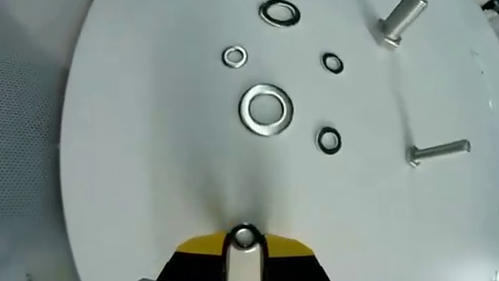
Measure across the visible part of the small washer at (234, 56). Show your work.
Real size ≈ 1.7 cm
Endpoints: (222, 56), (247, 56)
Size in pixels = 247 - 222 = 25 px
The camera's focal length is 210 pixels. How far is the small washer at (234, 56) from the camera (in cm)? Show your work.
Distance = focal length * real size / size in pixels = 210 * 1.7 / 25 = 14.3 cm
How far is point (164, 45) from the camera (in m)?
0.141
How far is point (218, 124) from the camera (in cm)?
13.0
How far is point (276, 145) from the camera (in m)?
0.126
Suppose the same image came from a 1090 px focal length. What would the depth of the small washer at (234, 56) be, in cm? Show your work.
Distance = focal length * real size / size in pixels = 1090 * 1.7 / 25 = 74.1 cm
